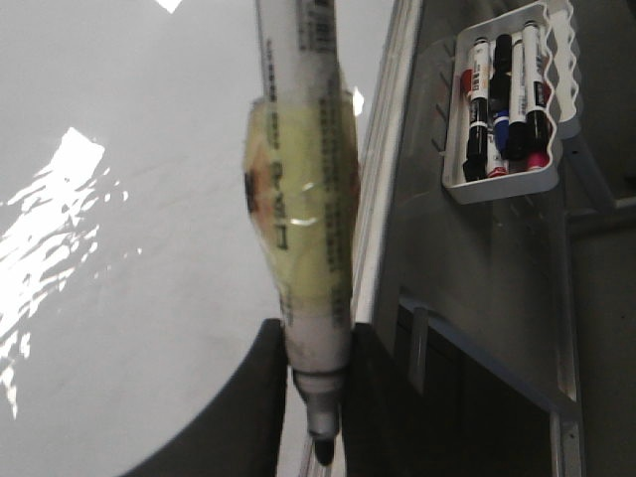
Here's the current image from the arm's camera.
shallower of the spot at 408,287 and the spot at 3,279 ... the spot at 3,279
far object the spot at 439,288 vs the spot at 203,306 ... the spot at 439,288
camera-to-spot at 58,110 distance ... 23.7 cm
